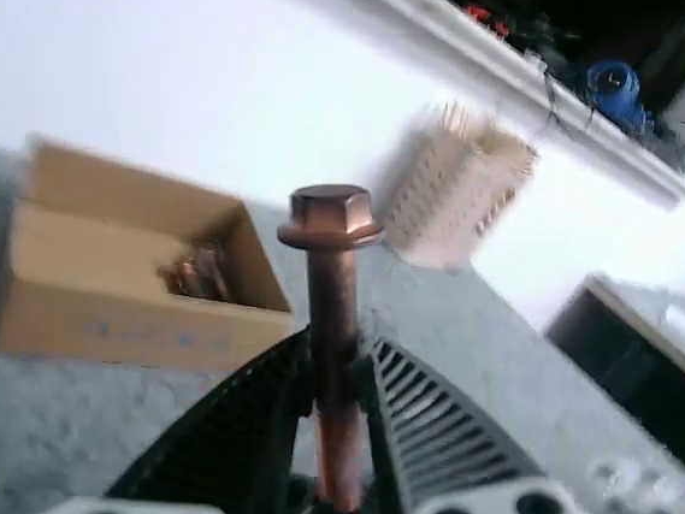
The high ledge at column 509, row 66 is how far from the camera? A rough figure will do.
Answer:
About 54 centimeters
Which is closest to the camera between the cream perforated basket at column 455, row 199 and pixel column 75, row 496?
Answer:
Pixel column 75, row 496
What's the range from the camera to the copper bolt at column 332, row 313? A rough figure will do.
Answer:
About 12 centimeters
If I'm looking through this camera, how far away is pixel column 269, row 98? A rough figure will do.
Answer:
About 49 centimeters
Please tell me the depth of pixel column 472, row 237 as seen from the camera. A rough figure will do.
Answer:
About 62 centimeters
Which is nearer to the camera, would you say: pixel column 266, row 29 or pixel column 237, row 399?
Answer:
Pixel column 237, row 399
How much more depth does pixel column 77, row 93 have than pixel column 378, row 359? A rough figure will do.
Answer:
About 30 centimeters
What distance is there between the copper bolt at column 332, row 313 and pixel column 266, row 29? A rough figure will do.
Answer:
About 39 centimeters
